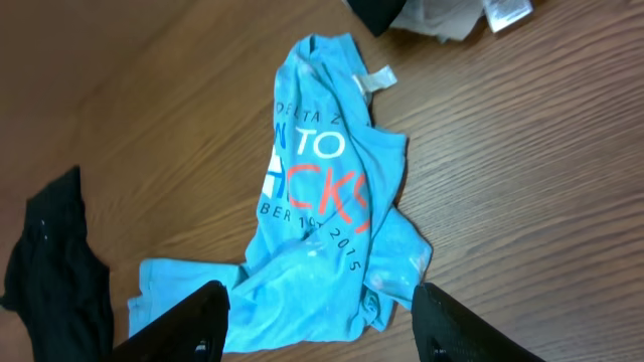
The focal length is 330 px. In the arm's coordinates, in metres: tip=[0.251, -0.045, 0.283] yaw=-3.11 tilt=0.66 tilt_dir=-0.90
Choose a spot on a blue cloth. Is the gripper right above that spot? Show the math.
Blue cloth: at (338, 252)
Going straight down, the gripper lands at: (433, 233)
Offset right in the image ~ -0.099 m
Offset up in the image ~ -0.023 m
Image right, in the arm's axes = (cos(yaw), sin(yaw)) = (cos(-3.11), sin(-3.11)) = (-1.000, -0.032)
Image up, in the arm's axes = (-sin(yaw), cos(yaw)) = (0.032, -1.000)
Move = offset right * image right + offset up * image up = -0.099 * (-1.000, -0.032) + (-0.023) * (0.032, -1.000) = (0.098, 0.026) m
New position = tip + move = (0.251, -0.045) + (0.098, 0.026) = (0.349, -0.019) m
Distance to move = sqrt(0.098**2 + 0.026**2) = 0.101 m
Lined up (within 0.02 m)? 0.101 >= 0.02, so no
